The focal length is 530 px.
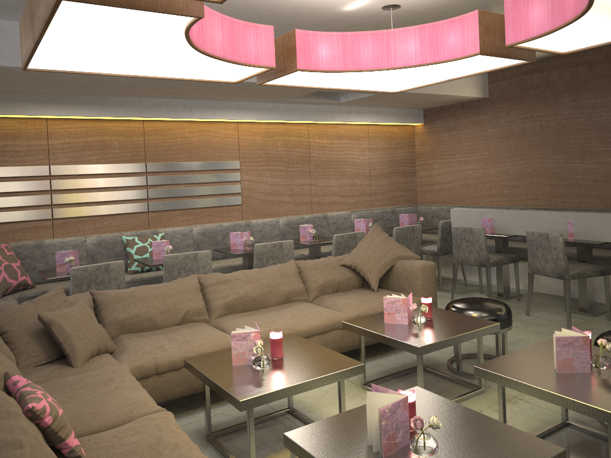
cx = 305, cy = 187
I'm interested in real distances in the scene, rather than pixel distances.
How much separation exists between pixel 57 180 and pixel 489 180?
487 centimetres

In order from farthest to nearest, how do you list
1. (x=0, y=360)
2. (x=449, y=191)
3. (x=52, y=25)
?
(x=449, y=191), (x=0, y=360), (x=52, y=25)

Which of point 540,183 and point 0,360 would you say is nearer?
point 0,360

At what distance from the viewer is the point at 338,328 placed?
3491mm

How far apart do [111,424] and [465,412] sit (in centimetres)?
137

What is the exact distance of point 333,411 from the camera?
9.66 feet

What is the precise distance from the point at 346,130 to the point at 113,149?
9.74 feet

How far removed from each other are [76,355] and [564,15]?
9.19 ft

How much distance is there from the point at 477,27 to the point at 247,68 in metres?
1.20

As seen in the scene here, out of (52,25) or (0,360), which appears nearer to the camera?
(52,25)

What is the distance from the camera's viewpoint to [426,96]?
6.11m

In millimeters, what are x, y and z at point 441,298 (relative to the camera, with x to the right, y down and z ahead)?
(1394, 1140, 5416)

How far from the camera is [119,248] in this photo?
5129 millimetres

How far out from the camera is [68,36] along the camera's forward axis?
6.72 ft

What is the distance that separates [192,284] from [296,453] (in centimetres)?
190

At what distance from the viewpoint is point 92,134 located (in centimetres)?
518

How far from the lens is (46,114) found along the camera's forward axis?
188 inches

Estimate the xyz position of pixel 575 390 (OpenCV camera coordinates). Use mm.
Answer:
(1076, 811, 2101)

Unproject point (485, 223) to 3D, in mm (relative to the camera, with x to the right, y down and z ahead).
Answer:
(1838, 366, 5390)

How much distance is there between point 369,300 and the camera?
3.79 metres

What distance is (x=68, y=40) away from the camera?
212 centimetres

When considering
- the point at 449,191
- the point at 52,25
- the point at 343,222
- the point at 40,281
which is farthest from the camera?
the point at 449,191

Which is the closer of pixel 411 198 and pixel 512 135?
pixel 512 135
